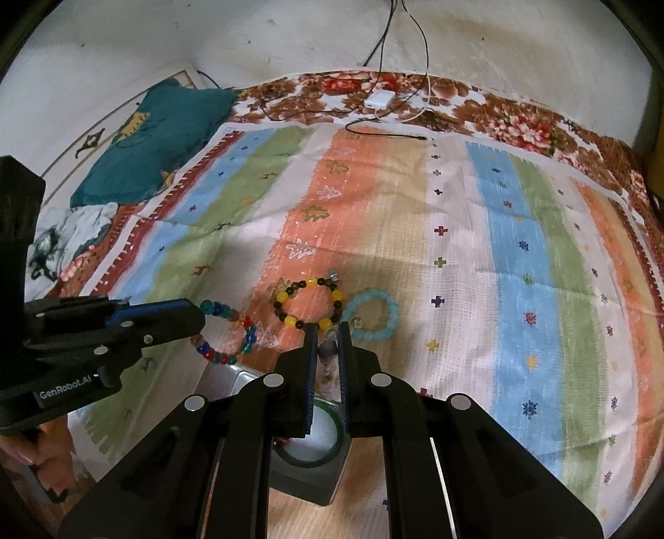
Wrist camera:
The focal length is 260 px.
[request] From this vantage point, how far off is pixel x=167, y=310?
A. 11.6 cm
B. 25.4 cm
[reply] A
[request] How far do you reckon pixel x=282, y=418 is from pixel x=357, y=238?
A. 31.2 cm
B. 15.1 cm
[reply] A
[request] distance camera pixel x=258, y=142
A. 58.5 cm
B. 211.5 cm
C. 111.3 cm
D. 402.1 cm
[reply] A
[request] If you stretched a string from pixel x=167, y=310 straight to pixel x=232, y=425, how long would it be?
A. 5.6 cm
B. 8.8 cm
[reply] B
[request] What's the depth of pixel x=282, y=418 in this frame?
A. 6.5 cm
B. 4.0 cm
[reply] A
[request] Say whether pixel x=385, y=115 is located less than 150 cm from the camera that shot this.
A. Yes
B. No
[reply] A
